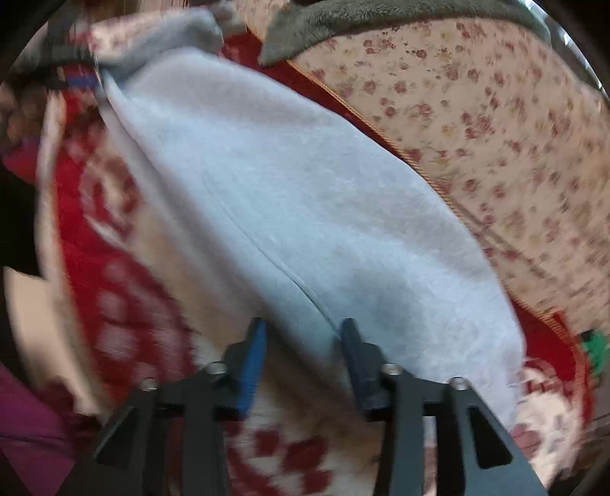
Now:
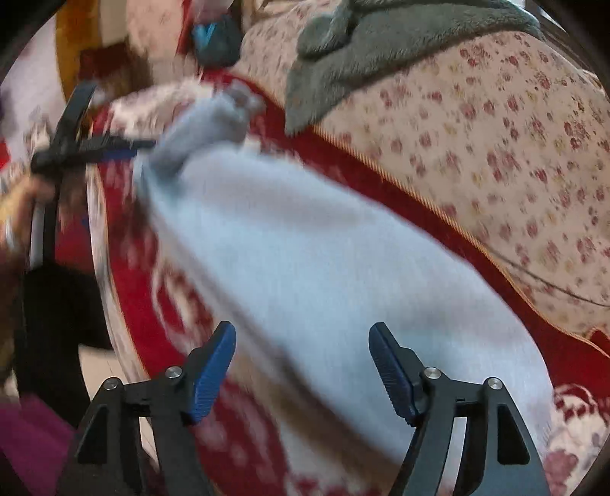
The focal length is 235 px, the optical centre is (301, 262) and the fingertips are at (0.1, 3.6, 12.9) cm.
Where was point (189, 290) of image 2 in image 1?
[124, 177]
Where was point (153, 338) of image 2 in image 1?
[75, 231]
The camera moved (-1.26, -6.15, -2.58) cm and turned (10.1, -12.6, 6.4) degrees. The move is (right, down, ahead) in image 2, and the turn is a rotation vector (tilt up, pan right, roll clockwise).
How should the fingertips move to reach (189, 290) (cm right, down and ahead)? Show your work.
Match in image 1: (124, 177)
Lens distortion: too large to triangulate
Depth by eye ≈ 23.4 cm
Right of the camera ≈ -12.2 cm
Down from the camera ≈ 3.0 cm
Offset = (right, down, depth) - fingertips = (-12.2, 3.0, 23.4) - (0.1, 3.6, 12.9) = (-12.3, -0.6, 10.5) cm
Between the fingers? no
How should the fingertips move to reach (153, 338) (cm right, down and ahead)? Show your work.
Match in image 1: (75, 231)
Lens distortion: too large to triangulate
Depth by eye ≈ 20.4 cm
Right of the camera ≈ -15.8 cm
Down from the camera ≈ 8.0 cm
Offset = (right, down, depth) - fingertips = (-15.8, 8.0, 20.4) - (0.1, 3.6, 12.9) = (-15.9, 4.4, 7.5) cm
Between the fingers? no
